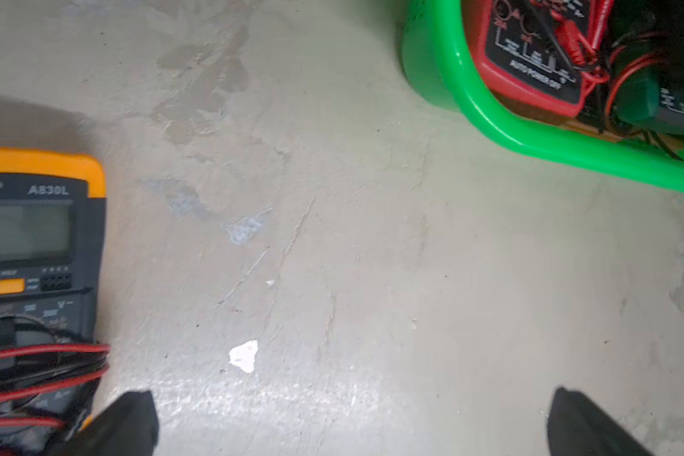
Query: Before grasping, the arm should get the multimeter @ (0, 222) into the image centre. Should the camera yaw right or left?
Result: Left.
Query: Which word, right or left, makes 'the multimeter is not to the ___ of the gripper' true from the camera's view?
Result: Right.
